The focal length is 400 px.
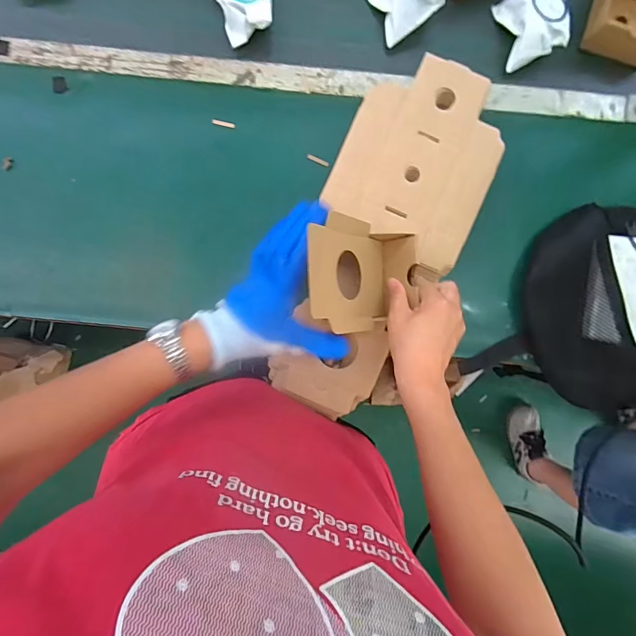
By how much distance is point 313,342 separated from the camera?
1.293ft

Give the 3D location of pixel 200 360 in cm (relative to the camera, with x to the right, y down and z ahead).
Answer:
(-11.1, 3.9, 36.9)

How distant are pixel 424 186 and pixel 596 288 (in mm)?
266

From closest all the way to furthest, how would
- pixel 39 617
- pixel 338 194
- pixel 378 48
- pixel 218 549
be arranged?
pixel 39 617 → pixel 218 549 → pixel 338 194 → pixel 378 48

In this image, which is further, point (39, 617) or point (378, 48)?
point (378, 48)

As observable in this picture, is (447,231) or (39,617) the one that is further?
(447,231)

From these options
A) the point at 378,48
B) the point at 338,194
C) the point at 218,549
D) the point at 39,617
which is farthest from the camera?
the point at 378,48

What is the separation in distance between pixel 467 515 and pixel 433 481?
37 millimetres

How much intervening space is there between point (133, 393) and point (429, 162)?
0.443 meters

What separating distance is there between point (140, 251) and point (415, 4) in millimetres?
503

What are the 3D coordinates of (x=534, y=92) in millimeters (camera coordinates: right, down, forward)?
(308, -324, 577)

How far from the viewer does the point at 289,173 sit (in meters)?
0.559

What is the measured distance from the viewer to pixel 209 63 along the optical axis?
546mm

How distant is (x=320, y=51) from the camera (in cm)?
56.8

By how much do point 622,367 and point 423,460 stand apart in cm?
33.6

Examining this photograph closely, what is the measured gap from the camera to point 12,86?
0.524 m

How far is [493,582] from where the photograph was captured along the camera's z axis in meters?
0.309

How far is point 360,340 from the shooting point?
503 mm

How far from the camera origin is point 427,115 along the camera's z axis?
1.701 ft

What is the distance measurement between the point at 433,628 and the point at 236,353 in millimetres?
251

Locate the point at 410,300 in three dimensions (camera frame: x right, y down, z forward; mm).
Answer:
(104, -21, 456)

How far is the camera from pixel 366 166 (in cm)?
51.1

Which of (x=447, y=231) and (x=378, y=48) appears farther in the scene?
(x=378, y=48)
